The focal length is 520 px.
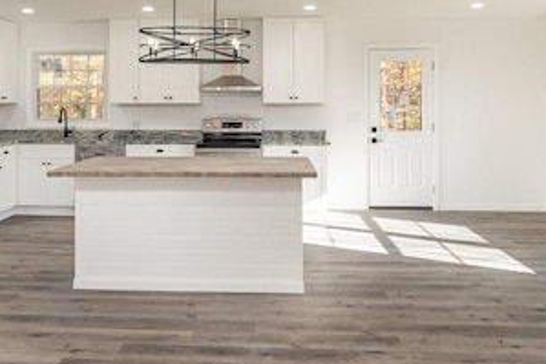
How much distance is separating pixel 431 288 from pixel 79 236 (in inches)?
103

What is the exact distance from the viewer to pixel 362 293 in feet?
12.7

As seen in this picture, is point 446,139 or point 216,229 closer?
point 216,229

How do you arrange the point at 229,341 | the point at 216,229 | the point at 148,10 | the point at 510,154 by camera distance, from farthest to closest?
the point at 510,154 → the point at 148,10 → the point at 216,229 → the point at 229,341

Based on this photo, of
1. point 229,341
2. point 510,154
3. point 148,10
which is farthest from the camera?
point 510,154

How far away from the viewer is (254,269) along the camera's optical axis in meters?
3.91

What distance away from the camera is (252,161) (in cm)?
412

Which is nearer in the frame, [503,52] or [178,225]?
[178,225]

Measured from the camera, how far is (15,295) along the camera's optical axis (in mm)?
3801

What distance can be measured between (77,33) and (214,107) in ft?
6.50

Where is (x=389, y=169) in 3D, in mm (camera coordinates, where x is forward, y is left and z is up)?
(6560, -1450, 194)

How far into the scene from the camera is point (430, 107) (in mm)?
6434

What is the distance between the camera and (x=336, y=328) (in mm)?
3301

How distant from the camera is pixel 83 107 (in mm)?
6530

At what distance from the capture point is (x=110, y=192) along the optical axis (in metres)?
3.84

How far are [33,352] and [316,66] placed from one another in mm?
4314

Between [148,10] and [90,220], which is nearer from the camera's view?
[90,220]

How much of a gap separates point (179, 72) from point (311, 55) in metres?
1.60

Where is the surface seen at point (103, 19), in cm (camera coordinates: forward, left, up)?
(608, 209, 200)

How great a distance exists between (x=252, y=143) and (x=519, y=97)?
3.34 meters

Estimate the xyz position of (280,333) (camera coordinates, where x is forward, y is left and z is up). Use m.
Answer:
(3.22, -0.04, -0.87)

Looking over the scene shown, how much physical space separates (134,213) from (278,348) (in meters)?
1.51

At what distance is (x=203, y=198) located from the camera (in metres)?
3.82
